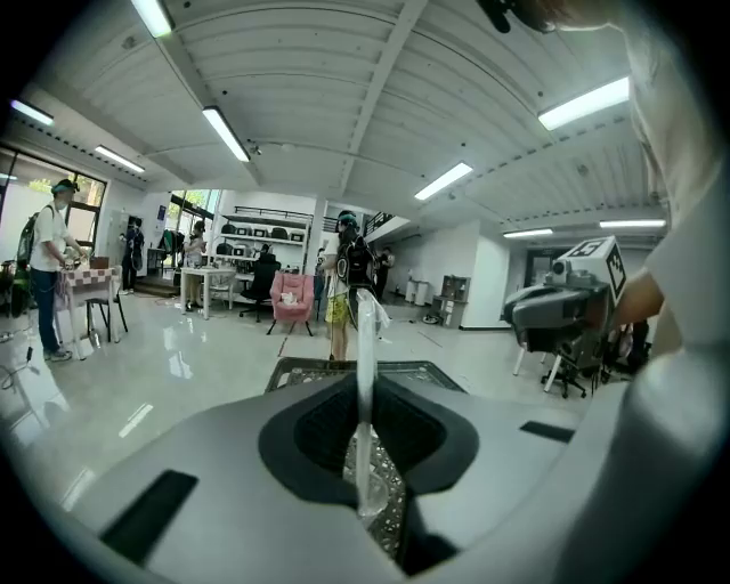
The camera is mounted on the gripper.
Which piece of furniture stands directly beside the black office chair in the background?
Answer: A pink armchair stands next to the black office chair.
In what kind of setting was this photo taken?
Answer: A large indoor workspace
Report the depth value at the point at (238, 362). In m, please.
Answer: 1.49
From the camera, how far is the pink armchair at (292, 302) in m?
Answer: 2.43
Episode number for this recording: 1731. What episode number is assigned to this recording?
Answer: 1731
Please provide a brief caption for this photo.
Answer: Gripper's view of a busy workshop
